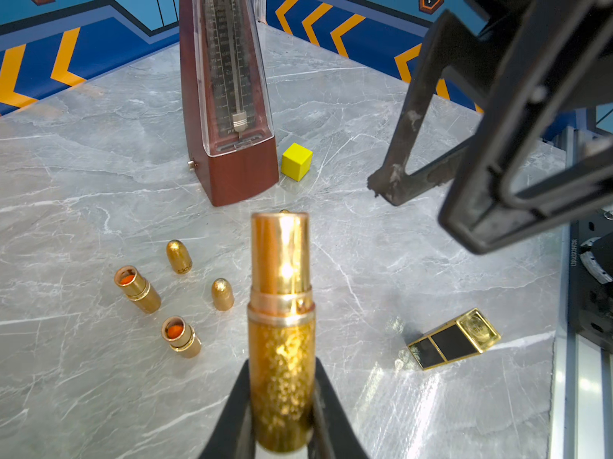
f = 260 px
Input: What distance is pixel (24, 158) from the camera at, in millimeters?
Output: 295
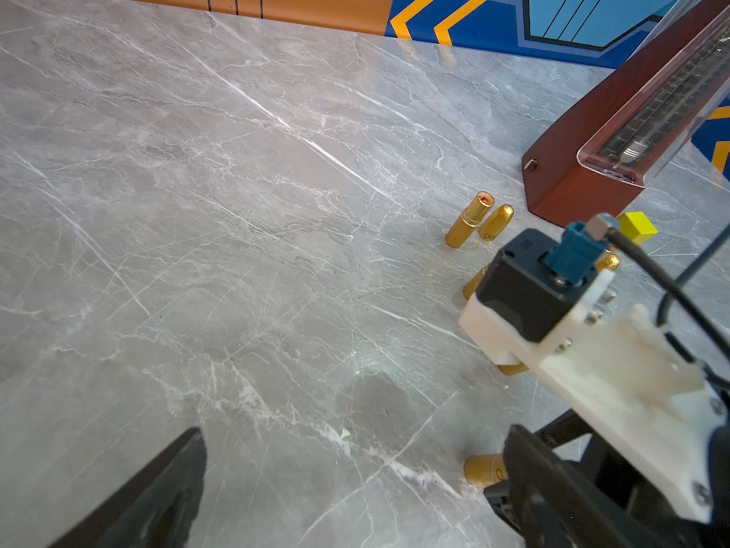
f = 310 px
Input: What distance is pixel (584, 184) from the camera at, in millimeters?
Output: 324
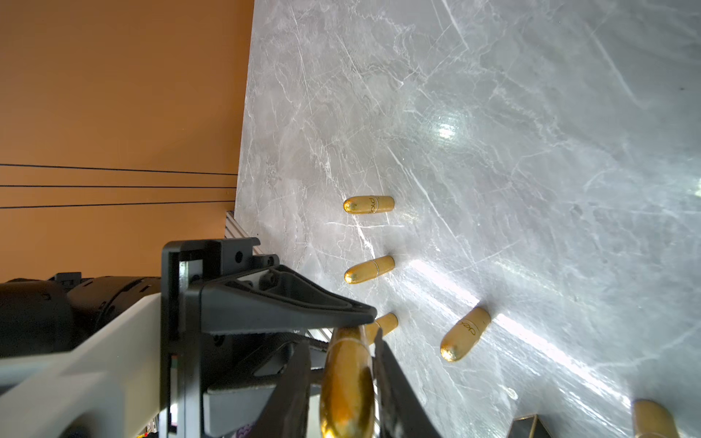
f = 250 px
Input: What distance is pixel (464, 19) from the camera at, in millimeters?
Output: 227
